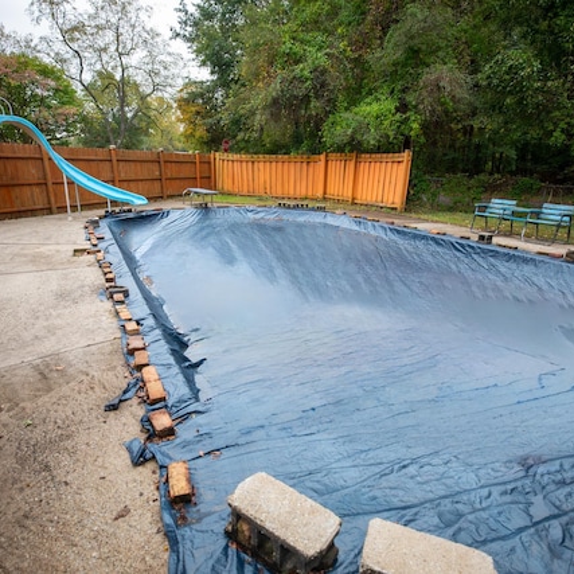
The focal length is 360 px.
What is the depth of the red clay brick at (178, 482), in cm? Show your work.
Opposite edges: (177, 461), (182, 503)
Actual size ≈ 16.6 cm
Apparent size = √((182 - 177)² + (503 - 461)²) = 42 px
Depth = focal length · actual size / apparent size = 360 · 16.6 / 42 = 142.3 cm
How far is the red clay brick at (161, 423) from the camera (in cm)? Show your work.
Opposite edges: (158, 409), (165, 437)
Actual size ≈ 14.2 cm
Apparent size = √((165 - 158)² + (437 - 409)²) = 29 px
Depth = focal length · actual size / apparent size = 360 · 14.2 / 29 = 176.3 cm
